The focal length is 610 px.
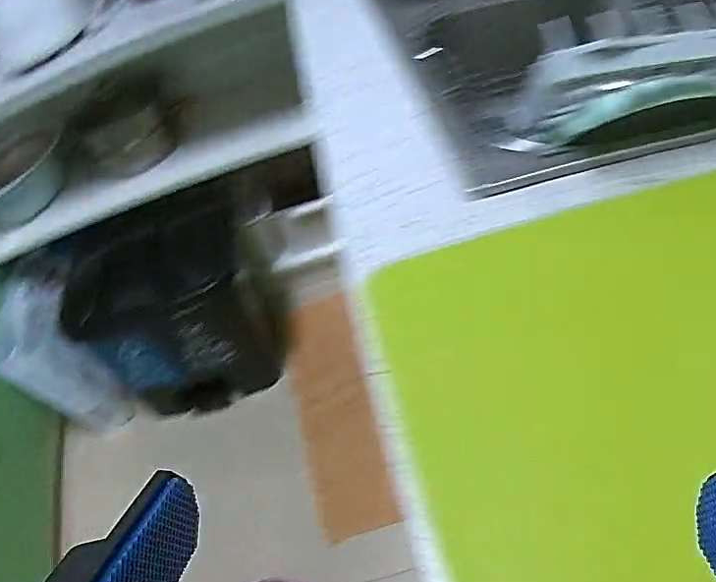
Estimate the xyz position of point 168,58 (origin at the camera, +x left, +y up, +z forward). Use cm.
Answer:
(47.6, 56.1, 134.7)

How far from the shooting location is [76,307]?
117.5 cm

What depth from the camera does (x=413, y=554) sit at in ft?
3.450

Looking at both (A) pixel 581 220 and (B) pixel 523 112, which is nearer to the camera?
(A) pixel 581 220

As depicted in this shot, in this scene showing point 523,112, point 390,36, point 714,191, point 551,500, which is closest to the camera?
point 551,500

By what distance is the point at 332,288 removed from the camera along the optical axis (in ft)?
5.068

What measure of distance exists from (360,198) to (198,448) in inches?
41.81

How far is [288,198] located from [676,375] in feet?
4.317

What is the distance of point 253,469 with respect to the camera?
1260 mm

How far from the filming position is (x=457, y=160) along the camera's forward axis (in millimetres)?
429

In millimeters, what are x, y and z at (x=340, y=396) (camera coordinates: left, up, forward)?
(41, -233, 1326)

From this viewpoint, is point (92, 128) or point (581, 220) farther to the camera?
point (92, 128)

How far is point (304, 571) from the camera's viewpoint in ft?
3.546

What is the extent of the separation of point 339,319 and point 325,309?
0.174ft

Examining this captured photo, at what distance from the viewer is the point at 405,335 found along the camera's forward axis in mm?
336

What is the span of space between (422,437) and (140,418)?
1297 millimetres

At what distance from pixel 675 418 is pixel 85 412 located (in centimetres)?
138.4

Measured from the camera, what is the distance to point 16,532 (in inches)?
43.17

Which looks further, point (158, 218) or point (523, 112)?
point (158, 218)

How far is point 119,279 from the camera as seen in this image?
3.916 feet

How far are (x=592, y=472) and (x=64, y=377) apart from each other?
4.187 ft

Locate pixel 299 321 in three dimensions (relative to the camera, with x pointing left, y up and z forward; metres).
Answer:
(0.147, -0.076, 1.500)

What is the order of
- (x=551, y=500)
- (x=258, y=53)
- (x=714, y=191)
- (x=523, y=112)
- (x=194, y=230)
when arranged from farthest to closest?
(x=258, y=53), (x=194, y=230), (x=523, y=112), (x=714, y=191), (x=551, y=500)
